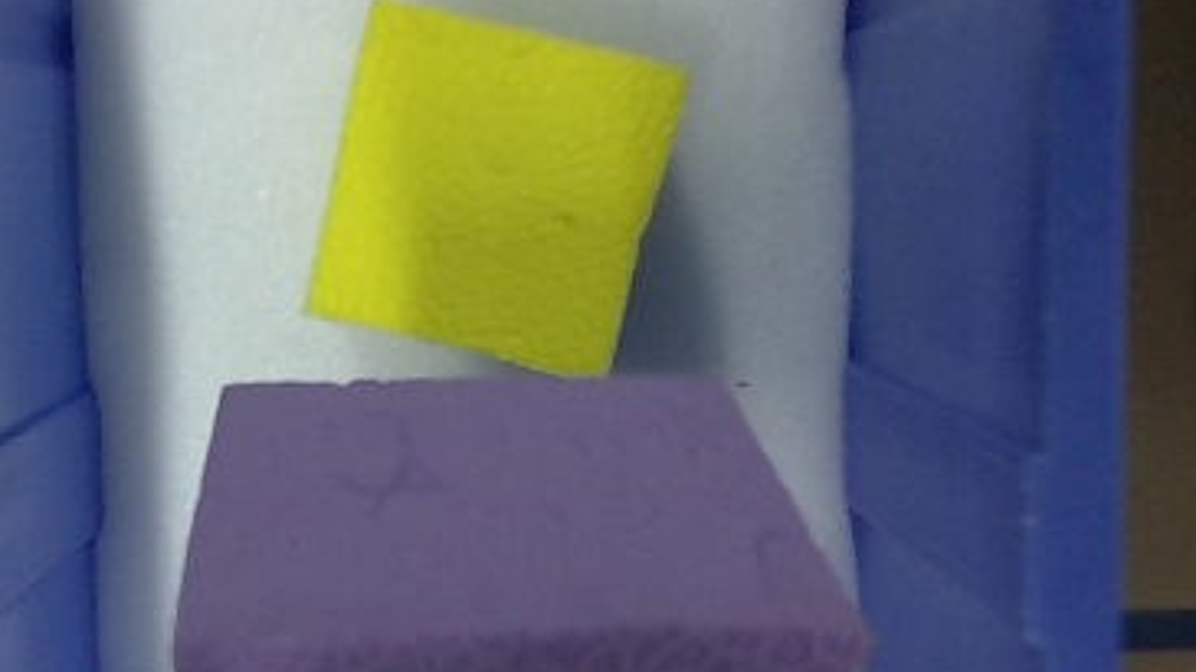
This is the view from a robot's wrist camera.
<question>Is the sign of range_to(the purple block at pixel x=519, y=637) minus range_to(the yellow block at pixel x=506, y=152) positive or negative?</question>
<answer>Negative.</answer>
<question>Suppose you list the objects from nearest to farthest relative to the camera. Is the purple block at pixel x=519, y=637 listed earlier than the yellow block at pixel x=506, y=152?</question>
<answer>Yes.</answer>
